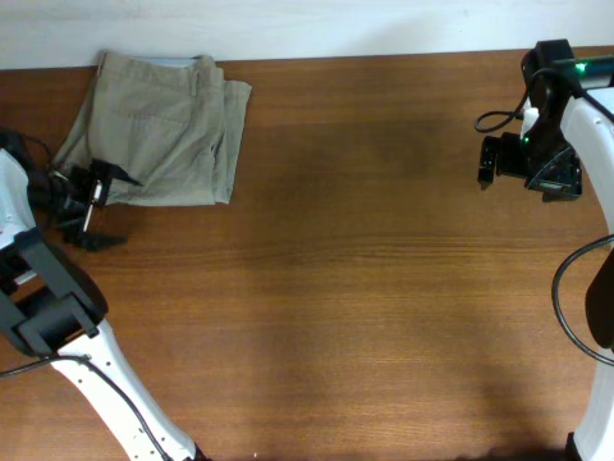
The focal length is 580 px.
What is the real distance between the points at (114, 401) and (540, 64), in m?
0.633
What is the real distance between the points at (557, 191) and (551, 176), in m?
0.025
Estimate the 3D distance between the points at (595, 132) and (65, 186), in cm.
71.7
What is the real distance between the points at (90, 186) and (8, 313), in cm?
31.1
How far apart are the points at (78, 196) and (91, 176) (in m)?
0.037
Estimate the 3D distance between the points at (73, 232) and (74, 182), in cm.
7.5
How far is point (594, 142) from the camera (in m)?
0.580
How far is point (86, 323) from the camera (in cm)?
63.4
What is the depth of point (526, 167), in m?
0.768
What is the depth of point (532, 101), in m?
0.731
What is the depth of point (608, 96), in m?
0.596
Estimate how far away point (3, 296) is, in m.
0.598
